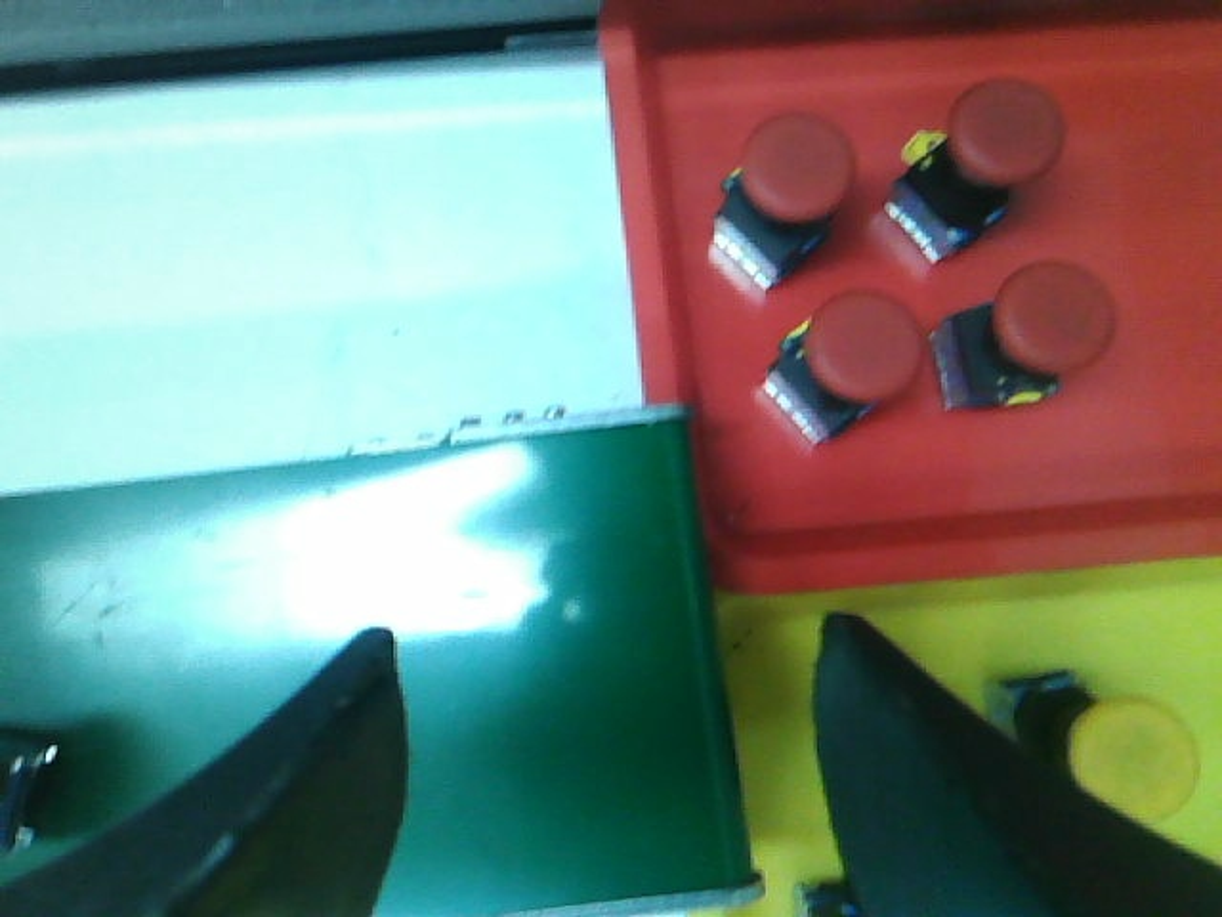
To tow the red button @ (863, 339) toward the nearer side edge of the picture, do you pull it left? no
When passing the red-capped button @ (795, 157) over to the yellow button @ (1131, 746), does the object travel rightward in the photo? yes
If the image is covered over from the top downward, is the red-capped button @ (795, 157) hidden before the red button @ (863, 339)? yes
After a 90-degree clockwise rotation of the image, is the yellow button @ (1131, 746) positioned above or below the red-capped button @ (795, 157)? below
